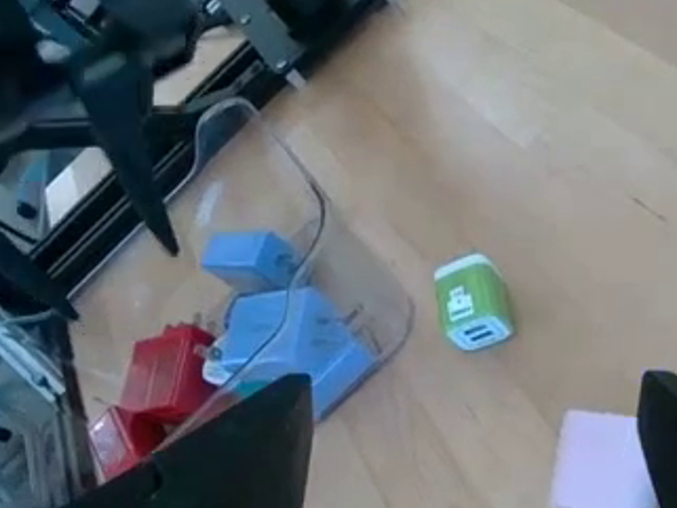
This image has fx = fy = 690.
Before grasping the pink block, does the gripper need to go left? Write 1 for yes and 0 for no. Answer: 0
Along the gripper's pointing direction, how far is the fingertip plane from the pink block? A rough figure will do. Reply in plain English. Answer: About 15 centimeters.
